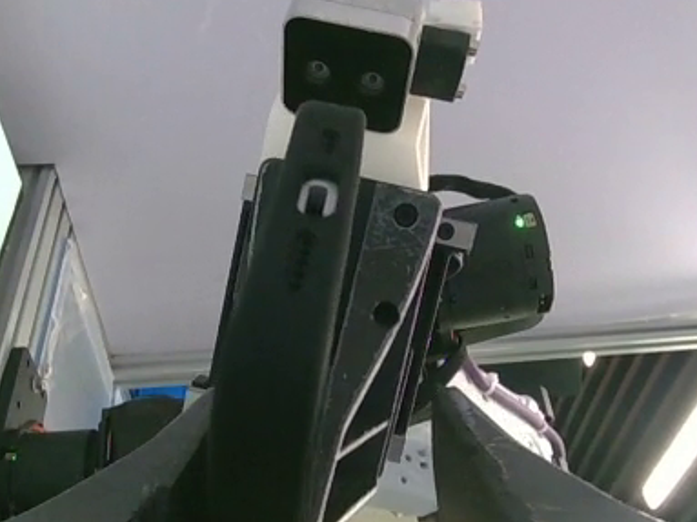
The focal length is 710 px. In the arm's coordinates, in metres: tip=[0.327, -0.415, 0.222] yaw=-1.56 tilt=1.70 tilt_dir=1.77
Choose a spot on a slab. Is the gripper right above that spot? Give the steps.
Slab: pixel (279, 401)
Going straight down, the gripper lands: left of the picture
Offset right in the picture: about 0.033 m
Offset up in the picture: about -0.035 m
Picture right, in the arm's axes = (cos(yaw), sin(yaw)) = (cos(-1.56), sin(-1.56)) = (0.011, -1.000)
Picture up, in the arm's axes = (-sin(yaw), cos(yaw)) = (1.000, 0.011)
Move = offset right * picture right + offset up * picture up = 0.033 * (0.011, -1.000) + (-0.035) * (1.000, 0.011) = (-0.035, -0.033) m
New position = tip + move = (0.327, -0.415) + (-0.035, -0.033) = (0.292, -0.448) m
Distance to move = sqrt((-0.035)^2 + (-0.033)^2) = 0.048 m
Lined up (within 0.02 m)? 0.048 >= 0.02, so no
